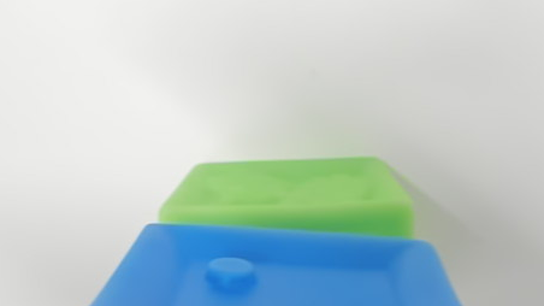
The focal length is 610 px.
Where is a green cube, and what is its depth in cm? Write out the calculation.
Pixel: (341, 194)
Edge pixels: (180, 185), (410, 198)
Size in the image = √((410 − 180)² + (198 − 185)²) = 230 px
Real size ≈ 5.6 cm
Distance = focal length × real size / size in the image = 610 × 5.6 / 230 = 14.9 cm
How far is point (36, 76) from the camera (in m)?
0.171
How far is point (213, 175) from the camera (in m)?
0.161
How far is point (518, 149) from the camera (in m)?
0.176
